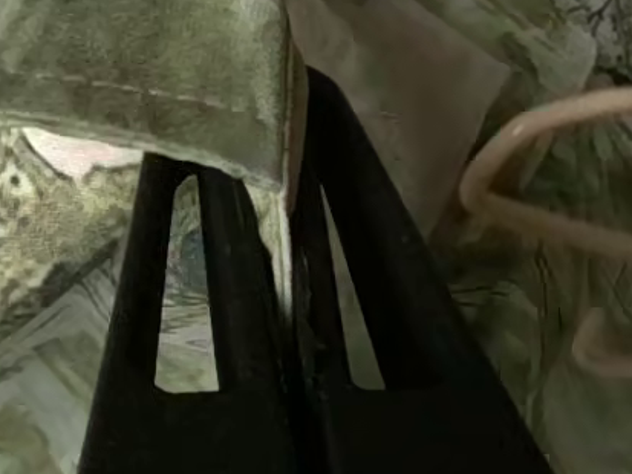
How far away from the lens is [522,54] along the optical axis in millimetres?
392

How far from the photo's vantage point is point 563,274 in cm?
38.2

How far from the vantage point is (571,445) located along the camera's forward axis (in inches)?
13.87

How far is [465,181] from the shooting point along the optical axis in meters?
0.370
